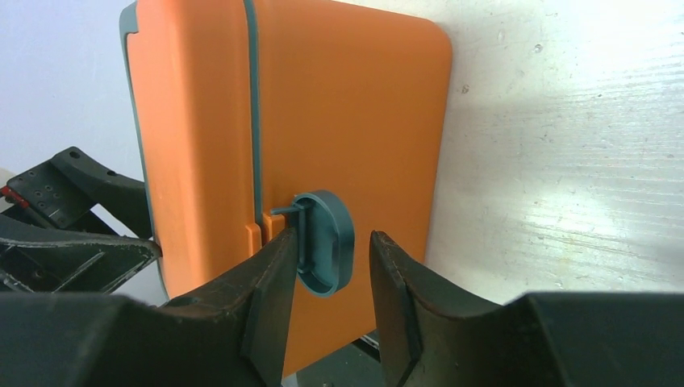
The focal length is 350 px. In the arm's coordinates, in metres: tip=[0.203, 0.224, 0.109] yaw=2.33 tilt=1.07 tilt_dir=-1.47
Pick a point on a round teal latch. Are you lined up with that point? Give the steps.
Round teal latch: pixel (319, 217)
Going straight down, the gripper lands at: (333, 235)
Error right in the image ≈ -0.009 m
Error up in the image ≈ 0.006 m
Image right, in the arm's axes = (cos(yaw), sin(yaw)) = (cos(2.33), sin(2.33)) = (-0.688, 0.725)
Image up, in the arm's axes = (-sin(yaw), cos(yaw)) = (-0.725, -0.688)
Move = error right * image right + error up * image up = -0.009 * (-0.688, 0.725) + 0.006 * (-0.725, -0.688) = (0.002, -0.011) m
Goal = tip + move = (0.203, 0.224) + (0.002, -0.011) = (0.205, 0.213) m
Distance to move = sqrt(0.002^2 + (-0.011)^2) = 0.011 m
Lined up (within 0.02 m)? 0.011 < 0.02, so yes
